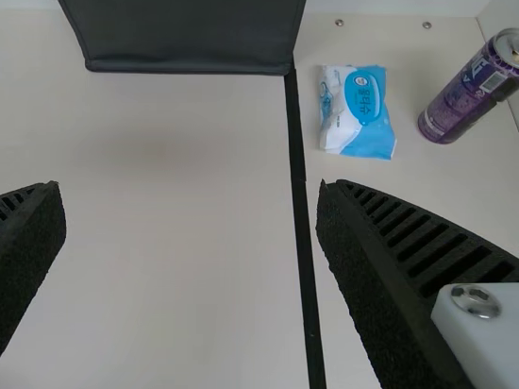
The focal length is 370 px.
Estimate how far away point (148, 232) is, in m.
0.442
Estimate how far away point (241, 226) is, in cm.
44.7
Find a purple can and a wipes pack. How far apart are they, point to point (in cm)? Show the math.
Purple can: pixel (467, 97), depth ≈ 41.5 cm
Wipes pack: pixel (356, 111), depth ≈ 45.3 cm
Difference across the image ≈ 11.4 cm
Depth difference = 45.3 - 41.5 = 3.8 cm
Distance = √(difference across the image² + depth difference²) = √(11.4² + 3.8²) = 12.0 cm
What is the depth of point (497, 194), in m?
0.470
